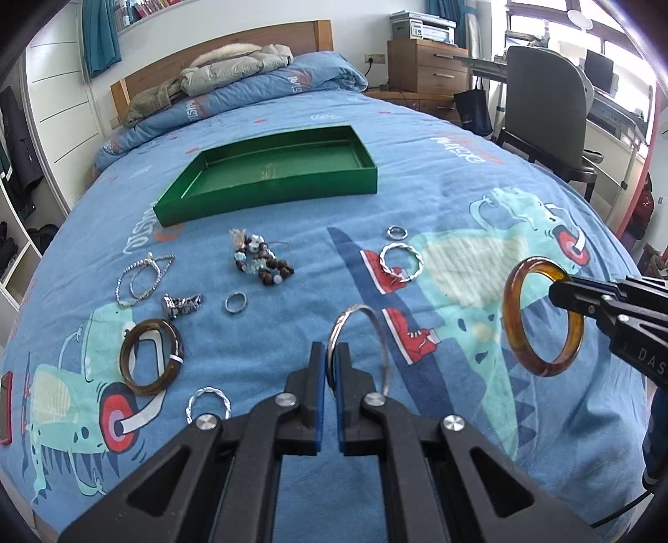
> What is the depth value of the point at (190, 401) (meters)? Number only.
0.159
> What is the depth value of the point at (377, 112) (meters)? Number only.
0.652
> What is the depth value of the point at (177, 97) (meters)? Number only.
0.891
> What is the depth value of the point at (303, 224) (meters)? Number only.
0.268
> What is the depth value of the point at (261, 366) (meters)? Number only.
0.177
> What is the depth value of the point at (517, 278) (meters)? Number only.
0.121
